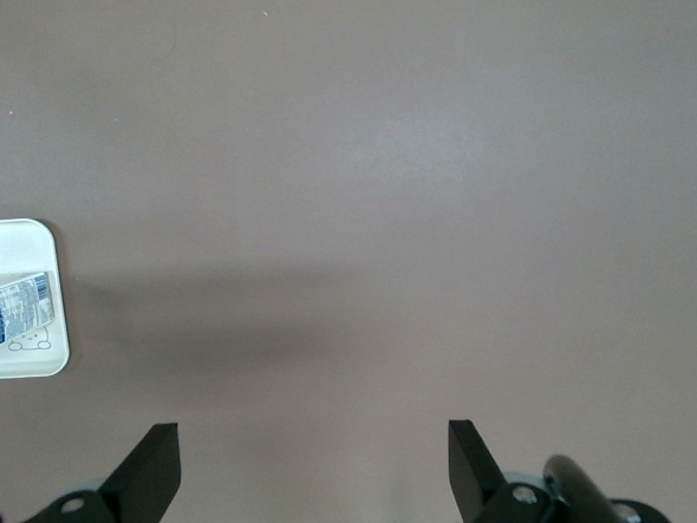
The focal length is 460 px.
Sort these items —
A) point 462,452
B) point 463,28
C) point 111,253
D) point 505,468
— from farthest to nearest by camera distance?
point 505,468 > point 111,253 > point 463,28 > point 462,452

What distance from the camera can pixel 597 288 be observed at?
618 millimetres

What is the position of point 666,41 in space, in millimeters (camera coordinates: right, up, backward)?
(401, 277, -575)

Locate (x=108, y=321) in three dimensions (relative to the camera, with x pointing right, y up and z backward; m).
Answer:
(-0.332, -0.083, -0.624)

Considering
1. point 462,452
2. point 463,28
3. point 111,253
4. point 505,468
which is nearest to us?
point 462,452

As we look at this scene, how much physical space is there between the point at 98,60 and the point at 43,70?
0.243 ft

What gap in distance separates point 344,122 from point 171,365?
0.406m

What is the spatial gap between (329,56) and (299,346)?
1.259ft

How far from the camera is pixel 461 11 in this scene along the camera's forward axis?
57.1 centimetres

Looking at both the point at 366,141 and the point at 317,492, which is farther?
the point at 317,492

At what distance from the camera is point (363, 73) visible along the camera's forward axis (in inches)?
22.89

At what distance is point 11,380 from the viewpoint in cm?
63.6

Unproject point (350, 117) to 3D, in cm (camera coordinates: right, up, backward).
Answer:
(0.2, 18.6, -58.8)

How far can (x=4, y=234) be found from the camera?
60.5 centimetres

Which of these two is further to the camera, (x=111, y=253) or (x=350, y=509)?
(x=350, y=509)

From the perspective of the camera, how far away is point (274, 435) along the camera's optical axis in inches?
25.44

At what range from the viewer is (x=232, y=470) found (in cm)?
65.3

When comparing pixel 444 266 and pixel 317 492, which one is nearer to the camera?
pixel 444 266

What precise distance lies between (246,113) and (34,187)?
0.301m

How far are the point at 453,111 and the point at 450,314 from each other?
0.877 ft

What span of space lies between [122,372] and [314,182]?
0.378 m

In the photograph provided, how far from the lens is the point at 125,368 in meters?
0.633

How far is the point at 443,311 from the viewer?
622 mm
